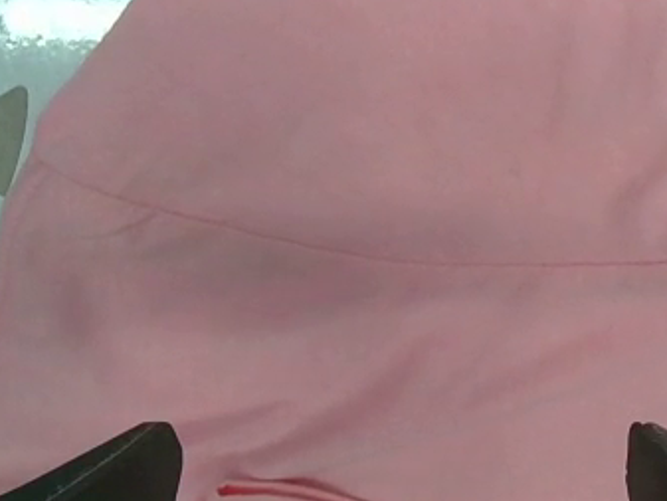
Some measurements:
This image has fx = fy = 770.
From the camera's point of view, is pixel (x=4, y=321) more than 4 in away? Yep.
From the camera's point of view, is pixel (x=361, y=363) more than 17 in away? Nope.
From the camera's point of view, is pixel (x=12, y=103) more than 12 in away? Nope.
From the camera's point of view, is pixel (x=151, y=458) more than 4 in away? Yep.
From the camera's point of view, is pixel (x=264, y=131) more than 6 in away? Yep.
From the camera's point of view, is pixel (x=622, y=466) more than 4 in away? Yep.
